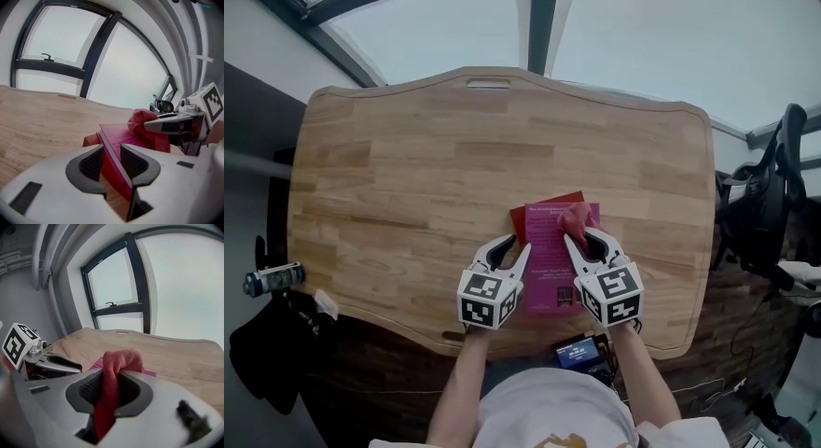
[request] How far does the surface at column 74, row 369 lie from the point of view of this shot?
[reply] about 133 mm
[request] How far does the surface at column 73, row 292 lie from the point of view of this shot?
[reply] about 846 mm
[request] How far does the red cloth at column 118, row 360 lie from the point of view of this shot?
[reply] about 98 mm
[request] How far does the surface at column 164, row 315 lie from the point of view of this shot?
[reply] about 591 mm
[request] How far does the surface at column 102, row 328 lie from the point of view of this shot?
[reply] about 1294 mm
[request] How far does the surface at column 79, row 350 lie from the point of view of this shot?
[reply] about 402 mm
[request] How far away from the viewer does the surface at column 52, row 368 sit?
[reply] about 99 mm
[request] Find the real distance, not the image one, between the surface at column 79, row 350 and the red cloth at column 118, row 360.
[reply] about 381 mm
